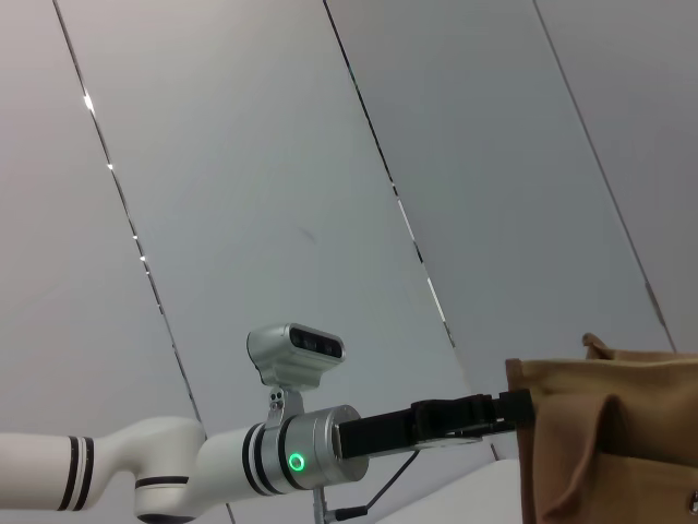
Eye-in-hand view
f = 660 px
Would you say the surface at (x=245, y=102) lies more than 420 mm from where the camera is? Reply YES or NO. YES
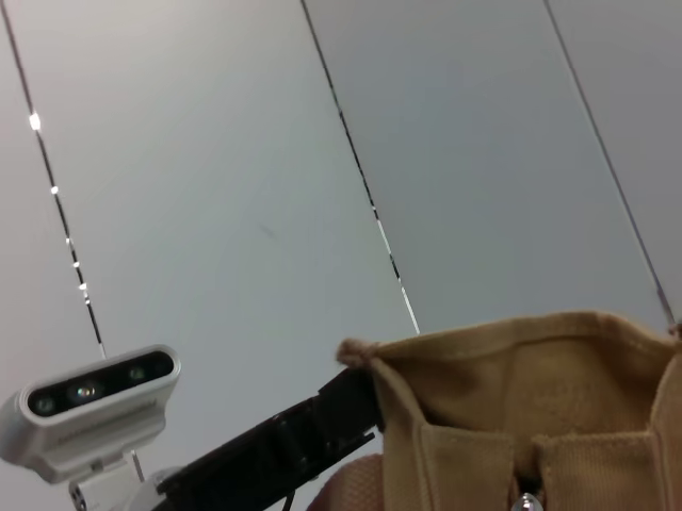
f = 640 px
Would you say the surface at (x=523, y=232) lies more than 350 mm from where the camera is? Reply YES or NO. YES
